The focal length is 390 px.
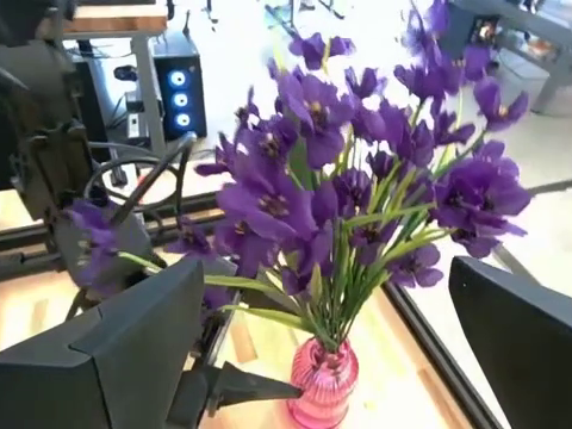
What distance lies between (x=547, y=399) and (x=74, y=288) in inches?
20.71

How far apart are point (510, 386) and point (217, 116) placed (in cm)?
239.5

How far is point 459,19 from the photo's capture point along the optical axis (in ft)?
9.496

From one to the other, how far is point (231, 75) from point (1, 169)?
173.0 centimetres

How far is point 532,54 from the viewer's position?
274.3 centimetres

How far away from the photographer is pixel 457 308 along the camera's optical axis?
4.01 inches

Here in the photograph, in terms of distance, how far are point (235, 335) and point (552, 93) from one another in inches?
120.37

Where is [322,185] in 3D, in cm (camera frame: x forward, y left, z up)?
(19.4, -1.8, 1.5)

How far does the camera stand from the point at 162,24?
50.17 inches

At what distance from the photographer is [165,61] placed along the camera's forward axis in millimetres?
1830

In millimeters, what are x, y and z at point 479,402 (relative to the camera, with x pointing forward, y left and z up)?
(398, -204, -197)

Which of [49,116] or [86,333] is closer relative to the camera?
[86,333]

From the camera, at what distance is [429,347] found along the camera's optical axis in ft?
1.450

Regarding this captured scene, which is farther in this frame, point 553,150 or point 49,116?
point 553,150

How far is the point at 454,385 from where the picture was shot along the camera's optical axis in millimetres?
414

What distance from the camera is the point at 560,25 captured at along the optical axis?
241.5 cm

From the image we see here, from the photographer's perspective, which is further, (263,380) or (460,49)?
(460,49)
